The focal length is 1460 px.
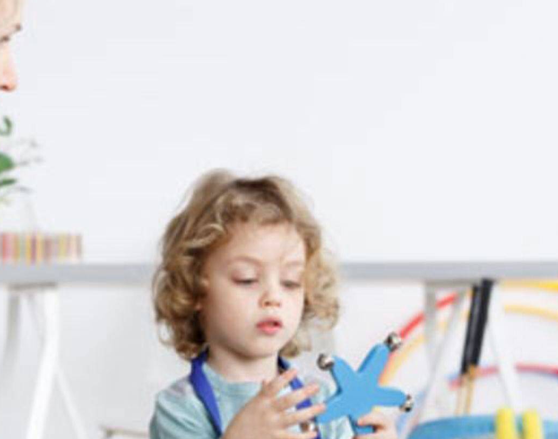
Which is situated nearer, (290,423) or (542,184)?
(290,423)

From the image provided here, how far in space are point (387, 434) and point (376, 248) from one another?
296 centimetres

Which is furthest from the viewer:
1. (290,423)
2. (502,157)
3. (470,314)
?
(502,157)

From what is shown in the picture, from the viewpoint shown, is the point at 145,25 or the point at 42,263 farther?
the point at 145,25

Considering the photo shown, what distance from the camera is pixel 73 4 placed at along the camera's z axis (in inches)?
186

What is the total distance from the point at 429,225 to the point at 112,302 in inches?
41.5

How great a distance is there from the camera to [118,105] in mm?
4729

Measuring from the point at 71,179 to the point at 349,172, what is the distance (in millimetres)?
892

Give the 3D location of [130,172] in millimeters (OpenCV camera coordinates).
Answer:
(-478, -150, 4710)

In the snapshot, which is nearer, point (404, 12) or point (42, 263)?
point (42, 263)

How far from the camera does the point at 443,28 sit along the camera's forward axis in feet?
15.5

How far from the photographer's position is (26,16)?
474 centimetres

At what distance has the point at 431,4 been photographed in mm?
4719

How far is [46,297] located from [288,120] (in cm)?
125

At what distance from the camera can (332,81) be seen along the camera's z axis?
469cm

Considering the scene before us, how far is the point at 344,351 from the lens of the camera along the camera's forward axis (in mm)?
4665

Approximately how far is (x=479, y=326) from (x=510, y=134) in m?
1.45

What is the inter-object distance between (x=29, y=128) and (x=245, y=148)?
2.30 ft

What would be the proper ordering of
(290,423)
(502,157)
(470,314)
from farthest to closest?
(502,157) → (470,314) → (290,423)

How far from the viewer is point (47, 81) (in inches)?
187

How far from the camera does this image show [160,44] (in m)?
4.73

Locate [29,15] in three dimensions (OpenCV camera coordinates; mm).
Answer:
(-802, -658, 4730)

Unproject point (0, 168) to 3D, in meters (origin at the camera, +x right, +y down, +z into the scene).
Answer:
(-0.70, -0.13, 3.69)
